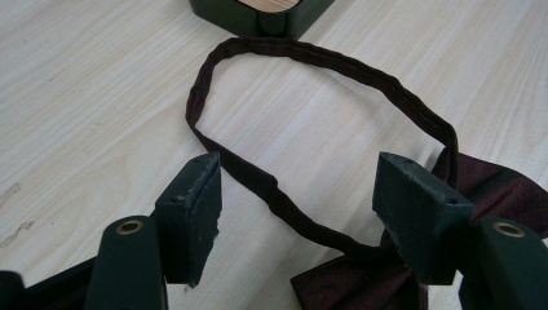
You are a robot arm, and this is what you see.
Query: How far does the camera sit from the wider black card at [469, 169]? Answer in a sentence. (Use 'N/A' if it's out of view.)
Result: N/A
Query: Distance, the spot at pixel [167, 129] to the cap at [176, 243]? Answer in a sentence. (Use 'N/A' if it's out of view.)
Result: N/A
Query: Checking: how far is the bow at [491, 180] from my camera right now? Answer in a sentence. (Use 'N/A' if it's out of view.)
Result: The camera is 13.3 cm from the bow at [491, 180].
